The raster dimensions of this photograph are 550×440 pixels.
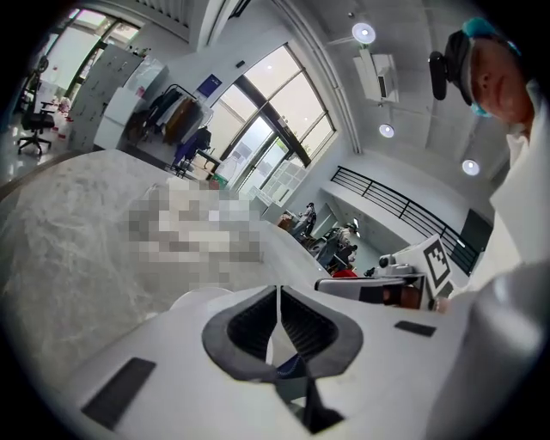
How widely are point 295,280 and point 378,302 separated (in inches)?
13.52

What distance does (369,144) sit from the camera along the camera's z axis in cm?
442.3

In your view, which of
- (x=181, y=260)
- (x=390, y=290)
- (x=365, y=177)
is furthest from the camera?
(x=365, y=177)

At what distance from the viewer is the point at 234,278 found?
254mm

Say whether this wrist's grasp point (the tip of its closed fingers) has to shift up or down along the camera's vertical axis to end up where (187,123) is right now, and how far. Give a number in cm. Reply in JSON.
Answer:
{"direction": "up", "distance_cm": 182.1}

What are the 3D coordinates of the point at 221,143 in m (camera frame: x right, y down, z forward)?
(-1.371, -1.917, 2.767)

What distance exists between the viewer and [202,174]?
291.6 cm

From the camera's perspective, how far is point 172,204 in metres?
0.301

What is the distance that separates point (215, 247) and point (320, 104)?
213.31 inches

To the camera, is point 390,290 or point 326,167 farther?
point 326,167

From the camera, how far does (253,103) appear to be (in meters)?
2.598

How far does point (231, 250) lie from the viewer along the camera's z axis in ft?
1.097

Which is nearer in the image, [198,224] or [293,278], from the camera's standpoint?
[198,224]

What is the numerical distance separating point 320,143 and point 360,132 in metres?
1.929

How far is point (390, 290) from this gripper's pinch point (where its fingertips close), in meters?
0.127

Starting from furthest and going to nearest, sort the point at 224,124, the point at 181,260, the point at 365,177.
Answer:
the point at 365,177, the point at 224,124, the point at 181,260

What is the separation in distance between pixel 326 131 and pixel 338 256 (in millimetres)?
4580

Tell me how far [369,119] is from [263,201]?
5.270 m

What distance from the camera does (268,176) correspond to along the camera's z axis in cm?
398.9

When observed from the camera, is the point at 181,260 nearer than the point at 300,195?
Yes

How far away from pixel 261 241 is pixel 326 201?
6.001 m

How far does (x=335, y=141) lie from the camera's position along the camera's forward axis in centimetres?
428.4

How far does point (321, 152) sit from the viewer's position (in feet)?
14.331

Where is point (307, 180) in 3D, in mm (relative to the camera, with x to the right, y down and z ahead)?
(770, -1039, 3171)

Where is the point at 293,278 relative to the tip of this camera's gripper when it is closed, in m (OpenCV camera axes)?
(0.051, 0.151, 0.326)

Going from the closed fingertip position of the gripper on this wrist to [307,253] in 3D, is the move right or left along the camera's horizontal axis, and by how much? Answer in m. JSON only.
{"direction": "right", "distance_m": 0.201}

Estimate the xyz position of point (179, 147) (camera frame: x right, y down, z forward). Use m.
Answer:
(-1.872, -1.408, 1.935)
